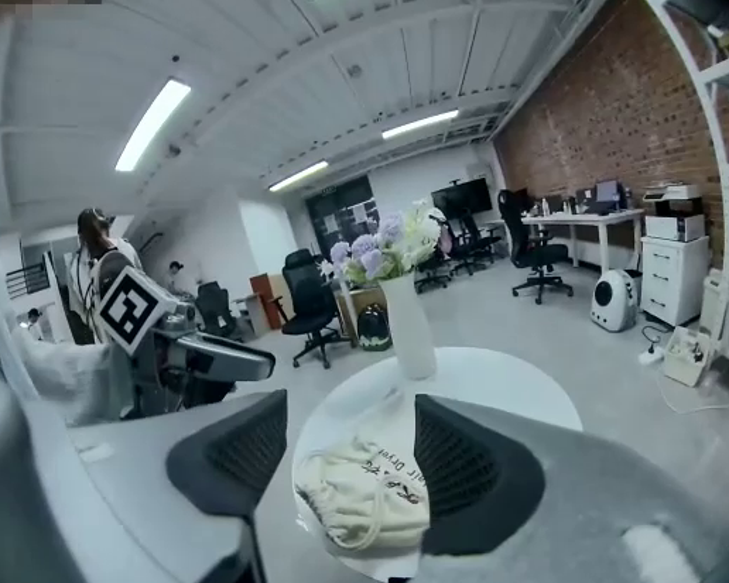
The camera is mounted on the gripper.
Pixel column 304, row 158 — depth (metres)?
~3.378 metres
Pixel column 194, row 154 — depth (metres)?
~1.866 metres
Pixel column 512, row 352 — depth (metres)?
~1.336 metres
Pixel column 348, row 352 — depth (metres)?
~2.065 metres
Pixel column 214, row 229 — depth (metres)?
~3.287 metres
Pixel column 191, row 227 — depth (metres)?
~3.353 metres
